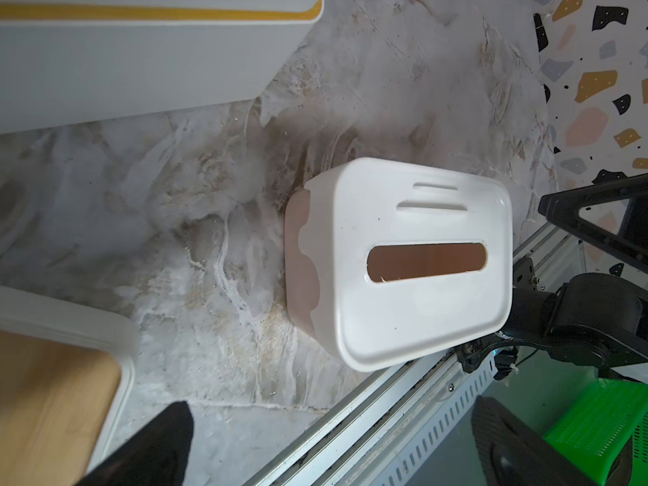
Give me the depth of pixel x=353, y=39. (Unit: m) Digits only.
0.276
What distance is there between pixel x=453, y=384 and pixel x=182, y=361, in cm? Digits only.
30.5
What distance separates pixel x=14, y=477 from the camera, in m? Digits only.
0.122
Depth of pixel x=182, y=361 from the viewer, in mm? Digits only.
203
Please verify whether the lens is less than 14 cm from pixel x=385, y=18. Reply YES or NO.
NO.
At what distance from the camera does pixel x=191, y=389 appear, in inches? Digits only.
8.1
